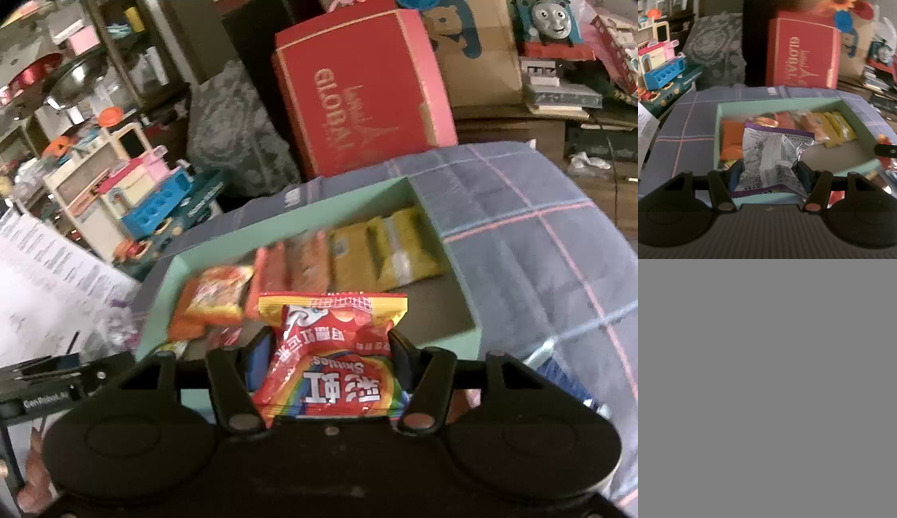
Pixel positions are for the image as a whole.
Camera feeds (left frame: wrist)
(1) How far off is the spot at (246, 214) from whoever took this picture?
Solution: 56.8 centimeters, roughly.
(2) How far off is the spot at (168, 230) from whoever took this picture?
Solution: 81.8 centimeters, roughly.
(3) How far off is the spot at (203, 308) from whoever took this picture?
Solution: 34.6 centimeters, roughly.
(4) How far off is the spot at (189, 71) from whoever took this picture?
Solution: 108.6 centimeters, roughly.
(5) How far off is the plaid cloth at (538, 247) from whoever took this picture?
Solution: 27.8 centimeters, roughly.
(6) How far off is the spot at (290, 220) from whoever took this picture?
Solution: 40.6 centimeters, roughly.
